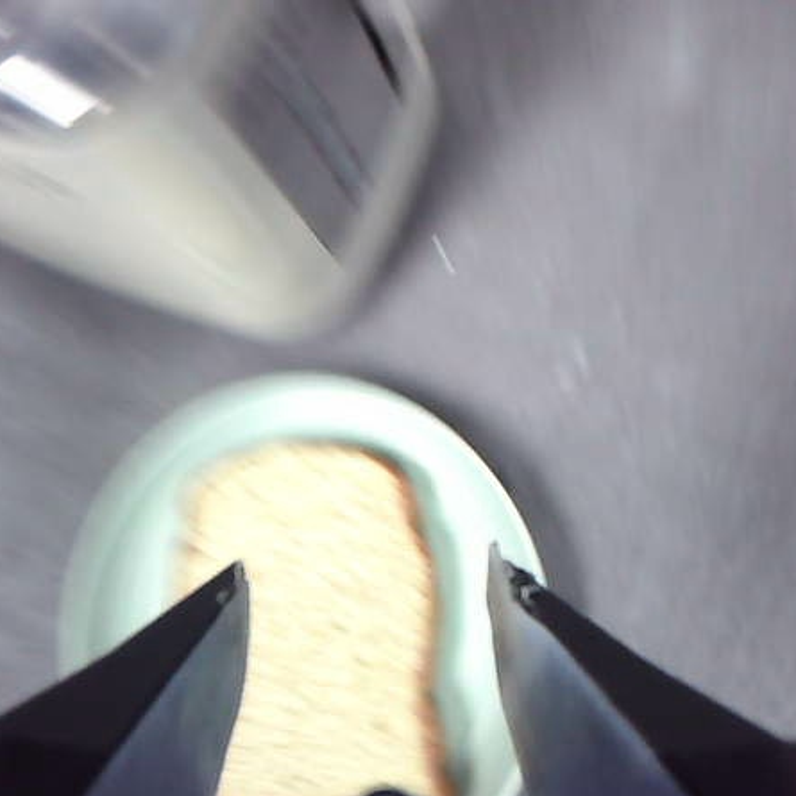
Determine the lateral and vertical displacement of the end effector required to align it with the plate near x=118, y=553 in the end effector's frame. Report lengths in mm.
left: 111 and down: 106
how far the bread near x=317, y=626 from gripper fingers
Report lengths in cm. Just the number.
20.0
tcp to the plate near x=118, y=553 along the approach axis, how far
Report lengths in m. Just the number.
0.202
